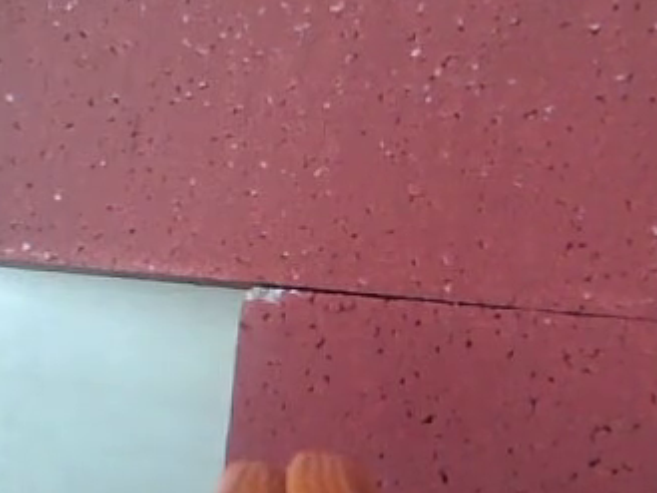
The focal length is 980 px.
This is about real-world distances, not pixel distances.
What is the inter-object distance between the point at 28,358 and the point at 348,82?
5.75 inches

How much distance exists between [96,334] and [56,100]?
0.08 m

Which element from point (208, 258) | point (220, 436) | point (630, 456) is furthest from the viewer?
point (220, 436)

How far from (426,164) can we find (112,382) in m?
0.13

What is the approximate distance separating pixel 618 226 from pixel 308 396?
85 mm

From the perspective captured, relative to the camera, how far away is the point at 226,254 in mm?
258

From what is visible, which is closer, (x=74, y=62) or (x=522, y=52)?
(x=522, y=52)

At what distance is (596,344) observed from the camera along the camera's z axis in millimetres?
232

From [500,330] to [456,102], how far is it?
5.8 cm

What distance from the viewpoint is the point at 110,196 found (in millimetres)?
268

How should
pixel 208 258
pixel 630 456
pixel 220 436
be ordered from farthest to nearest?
pixel 220 436 > pixel 208 258 > pixel 630 456

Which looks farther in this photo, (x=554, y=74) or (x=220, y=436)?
(x=220, y=436)

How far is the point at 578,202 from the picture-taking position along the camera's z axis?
23.8cm

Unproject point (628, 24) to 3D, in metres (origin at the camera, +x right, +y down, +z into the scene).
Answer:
(0.071, -0.053, 0.240)

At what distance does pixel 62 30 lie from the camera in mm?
278

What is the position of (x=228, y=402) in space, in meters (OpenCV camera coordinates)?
(-0.031, 0.048, 0.303)

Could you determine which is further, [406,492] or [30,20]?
[30,20]

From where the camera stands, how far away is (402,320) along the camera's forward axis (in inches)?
9.60

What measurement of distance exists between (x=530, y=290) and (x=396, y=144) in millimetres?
50

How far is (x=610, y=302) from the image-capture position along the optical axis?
9.18 inches

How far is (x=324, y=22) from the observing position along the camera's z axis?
26.0cm

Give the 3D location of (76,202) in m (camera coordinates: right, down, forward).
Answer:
(-0.070, -0.012, 0.270)

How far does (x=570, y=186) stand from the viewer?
0.24 m
